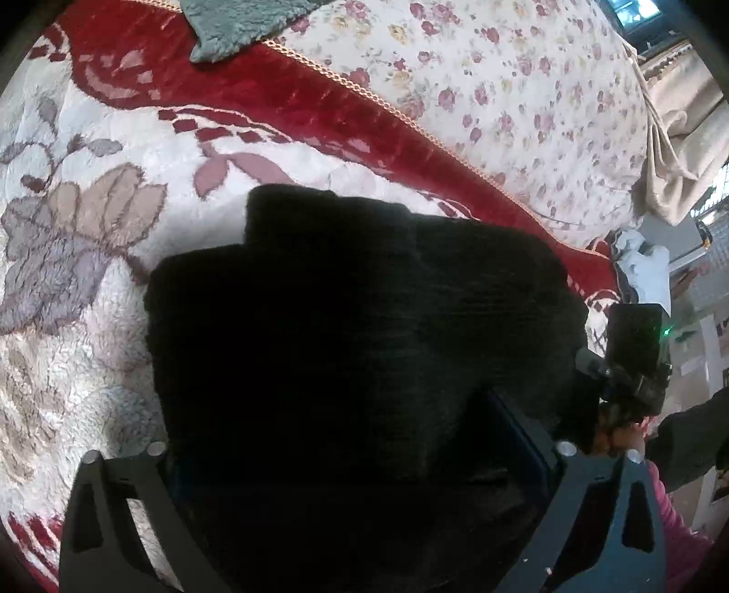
Tell me the distance from the viewpoint to the spot at pixel [528, 132]. Give it in cm. 32.0
Looking at this photo, what's the depth of the spot at pixel [352, 87]? Give it in cm. 23.2
Say whether the spot at pixel [346, 127] sits closer to the lens than the spot at pixel [132, 279] does. Nope.
